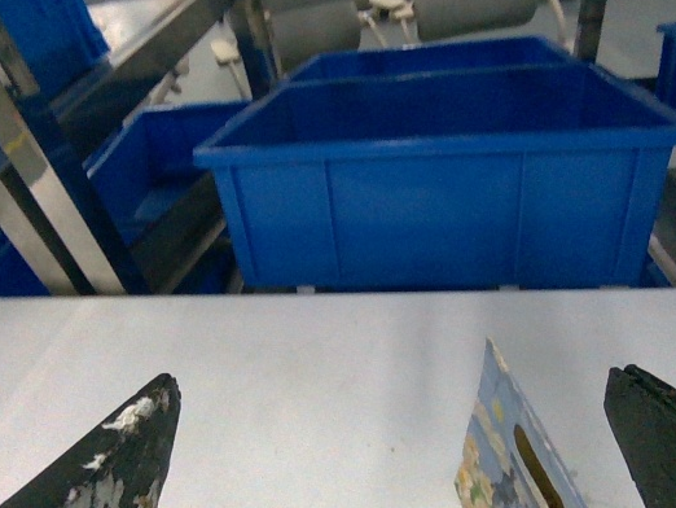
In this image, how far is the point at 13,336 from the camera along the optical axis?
1.755ft

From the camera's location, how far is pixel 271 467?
1.236 feet

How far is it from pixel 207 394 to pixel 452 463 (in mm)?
209

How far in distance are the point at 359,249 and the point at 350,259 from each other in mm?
17

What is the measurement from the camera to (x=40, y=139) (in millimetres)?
463

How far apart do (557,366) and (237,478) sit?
25.9 centimetres

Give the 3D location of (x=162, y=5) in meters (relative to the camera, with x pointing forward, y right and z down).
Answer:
(0.889, -0.292, -0.414)

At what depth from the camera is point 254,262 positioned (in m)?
0.59

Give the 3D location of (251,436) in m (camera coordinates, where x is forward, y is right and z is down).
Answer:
(0.400, -0.067, 0.141)

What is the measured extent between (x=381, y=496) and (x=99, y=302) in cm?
36.7

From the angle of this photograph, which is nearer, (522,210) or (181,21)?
(522,210)

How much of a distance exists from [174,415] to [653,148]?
0.48 metres

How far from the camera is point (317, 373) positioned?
438mm

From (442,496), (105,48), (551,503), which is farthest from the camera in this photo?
(105,48)

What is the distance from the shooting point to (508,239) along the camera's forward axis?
20.46 inches

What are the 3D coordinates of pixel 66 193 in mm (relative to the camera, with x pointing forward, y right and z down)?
(493, -252, -56)

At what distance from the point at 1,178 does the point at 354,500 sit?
0.43m

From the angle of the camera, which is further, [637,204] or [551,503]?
[637,204]

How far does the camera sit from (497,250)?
52.9 centimetres

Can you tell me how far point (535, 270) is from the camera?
533mm

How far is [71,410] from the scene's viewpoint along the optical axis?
1.477 ft

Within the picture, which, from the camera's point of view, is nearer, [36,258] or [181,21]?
[36,258]

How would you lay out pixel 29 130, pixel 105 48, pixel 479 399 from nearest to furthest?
1. pixel 479 399
2. pixel 29 130
3. pixel 105 48
